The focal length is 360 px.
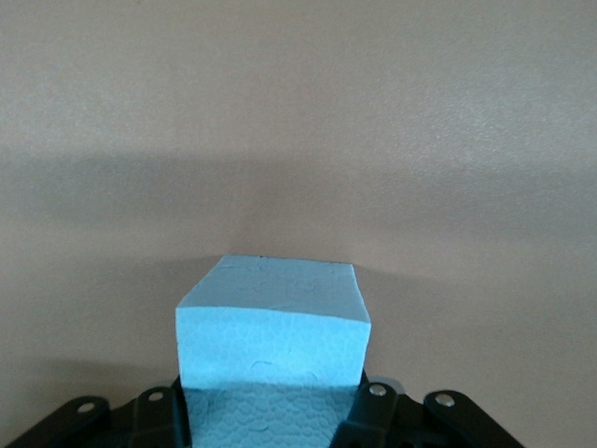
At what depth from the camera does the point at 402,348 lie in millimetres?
174

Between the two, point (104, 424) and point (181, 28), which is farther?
point (181, 28)

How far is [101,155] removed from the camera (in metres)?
0.16

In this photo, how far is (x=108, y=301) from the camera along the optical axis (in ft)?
0.57

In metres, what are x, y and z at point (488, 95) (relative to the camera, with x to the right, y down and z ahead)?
(0.079, -0.055, 0.151)

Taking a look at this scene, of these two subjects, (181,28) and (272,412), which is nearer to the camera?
(272,412)

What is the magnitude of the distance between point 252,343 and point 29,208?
129mm

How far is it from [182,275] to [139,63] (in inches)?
3.75

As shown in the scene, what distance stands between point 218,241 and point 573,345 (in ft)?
0.58

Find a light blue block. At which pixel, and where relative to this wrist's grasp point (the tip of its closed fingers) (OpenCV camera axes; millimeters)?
[270, 350], offset (1, -18, -45)

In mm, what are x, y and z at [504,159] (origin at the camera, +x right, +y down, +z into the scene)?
(89, -29, 156)

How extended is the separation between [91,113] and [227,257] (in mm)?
87

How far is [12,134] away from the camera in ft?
0.53

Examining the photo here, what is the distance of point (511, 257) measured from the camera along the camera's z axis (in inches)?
6.46

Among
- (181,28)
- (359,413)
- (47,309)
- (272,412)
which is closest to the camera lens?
(359,413)

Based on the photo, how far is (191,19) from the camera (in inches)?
5.88

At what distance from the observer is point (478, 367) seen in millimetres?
175

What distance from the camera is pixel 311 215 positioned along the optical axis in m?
0.16
